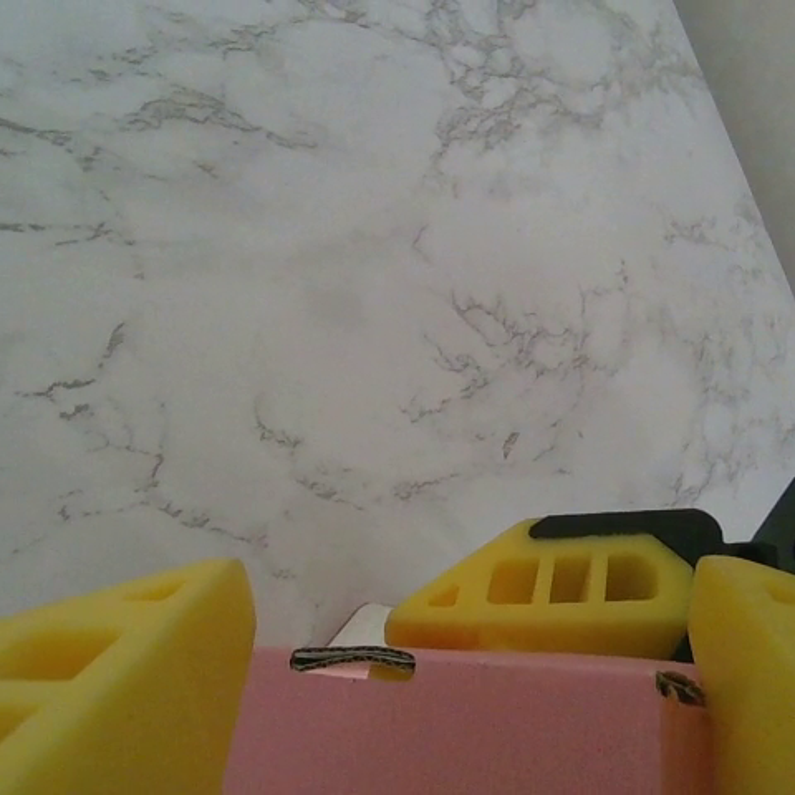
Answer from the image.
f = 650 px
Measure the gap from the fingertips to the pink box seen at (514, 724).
0.7 in
